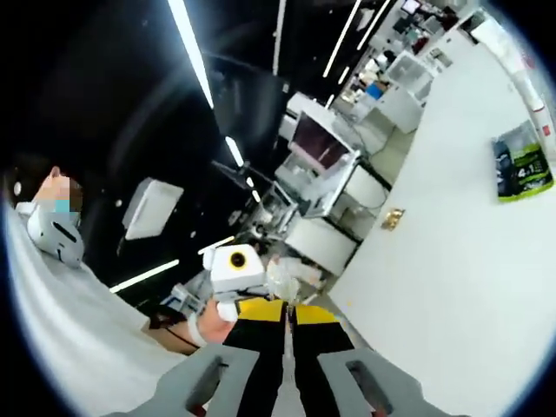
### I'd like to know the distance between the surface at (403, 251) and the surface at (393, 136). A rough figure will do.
Roughly 341 cm in a straight line.

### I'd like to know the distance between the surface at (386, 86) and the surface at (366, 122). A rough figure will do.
Roughly 102 cm in a straight line.

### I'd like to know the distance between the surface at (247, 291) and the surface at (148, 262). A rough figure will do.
Roughly 363 cm in a straight line.

